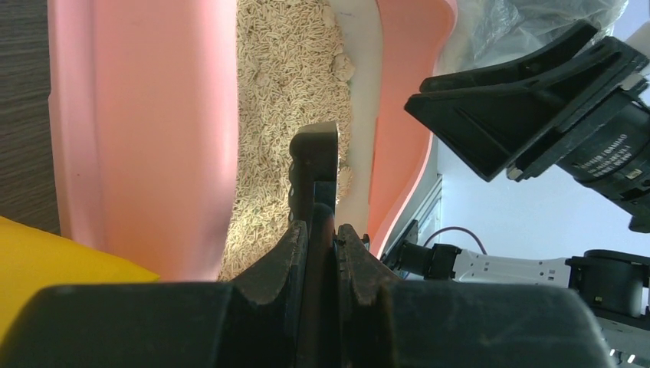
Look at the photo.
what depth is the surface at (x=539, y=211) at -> 83.7cm.
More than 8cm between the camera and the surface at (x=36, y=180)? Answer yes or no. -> Yes.
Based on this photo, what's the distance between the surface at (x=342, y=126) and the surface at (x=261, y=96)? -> 10.4cm.
